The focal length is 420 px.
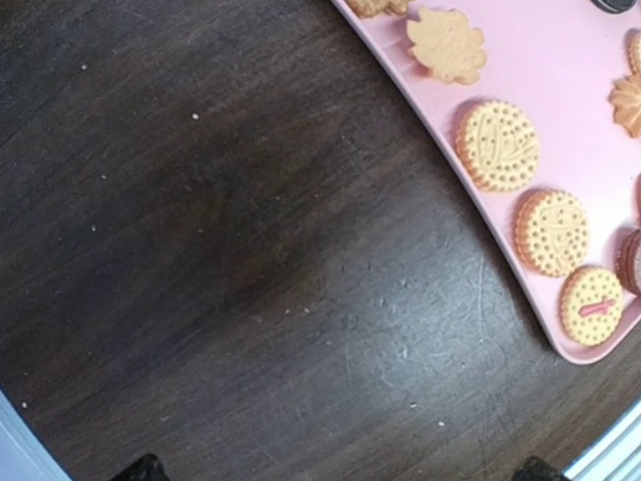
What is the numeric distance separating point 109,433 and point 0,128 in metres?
0.179

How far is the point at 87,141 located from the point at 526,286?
0.239 m

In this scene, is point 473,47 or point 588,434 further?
point 588,434

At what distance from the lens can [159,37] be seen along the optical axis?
189mm

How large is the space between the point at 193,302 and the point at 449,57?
174 mm

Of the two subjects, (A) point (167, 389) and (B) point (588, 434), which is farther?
(B) point (588, 434)

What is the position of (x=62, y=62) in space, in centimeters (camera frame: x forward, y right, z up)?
(18.4, -13.9, 9.8)

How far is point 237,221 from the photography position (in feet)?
0.647

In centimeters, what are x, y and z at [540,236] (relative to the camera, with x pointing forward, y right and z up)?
(19.9, 11.6, 0.3)

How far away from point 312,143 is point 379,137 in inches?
1.32

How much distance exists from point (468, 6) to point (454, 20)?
0.027 meters

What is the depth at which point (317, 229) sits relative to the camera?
0.201 metres

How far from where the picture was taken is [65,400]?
0.624ft

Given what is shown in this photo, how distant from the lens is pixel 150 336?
19.5 cm

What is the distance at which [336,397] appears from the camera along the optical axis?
0.205 meters

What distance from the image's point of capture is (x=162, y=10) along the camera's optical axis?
0.189 metres

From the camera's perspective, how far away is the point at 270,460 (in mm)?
203

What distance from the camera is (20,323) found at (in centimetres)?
18.6

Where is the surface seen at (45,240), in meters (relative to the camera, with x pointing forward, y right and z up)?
(0.187, -0.144, 0.002)

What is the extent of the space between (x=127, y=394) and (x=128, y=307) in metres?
0.047
